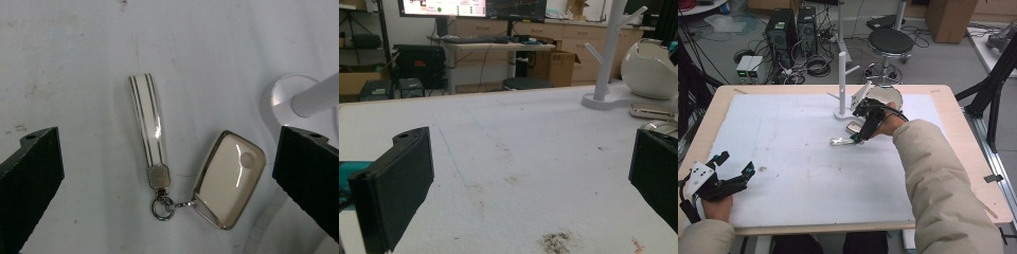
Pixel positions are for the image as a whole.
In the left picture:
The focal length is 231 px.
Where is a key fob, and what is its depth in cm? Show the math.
Position in the image: (228, 179)
Endpoints: (204, 217), (249, 140)
Apparent size = √((249 - 204)² + (217 - 140)²) = 89 px
Real size ≈ 6.6 cm
Distance from the camera = focal length × real size / apparent size = 231 × 6.6 / 89 = 17.1 cm
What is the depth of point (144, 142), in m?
0.17
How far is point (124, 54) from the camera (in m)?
0.20
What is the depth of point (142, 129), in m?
0.18
